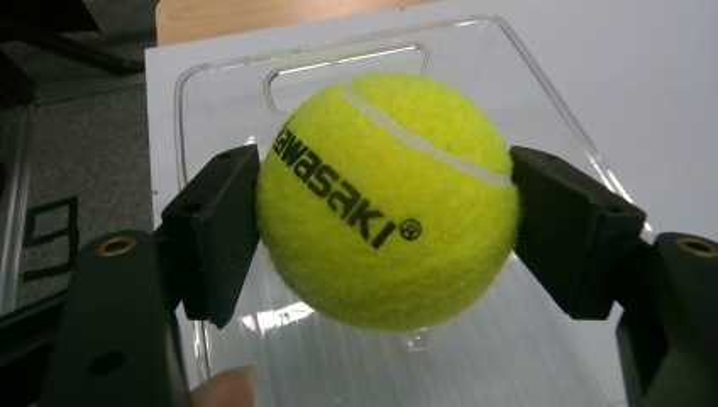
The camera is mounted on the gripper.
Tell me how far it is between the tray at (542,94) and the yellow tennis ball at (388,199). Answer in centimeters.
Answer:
23.1 cm
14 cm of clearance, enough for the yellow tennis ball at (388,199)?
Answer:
yes
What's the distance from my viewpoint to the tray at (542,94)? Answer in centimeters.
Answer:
26.0 cm
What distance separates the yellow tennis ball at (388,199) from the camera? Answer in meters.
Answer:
0.081 m
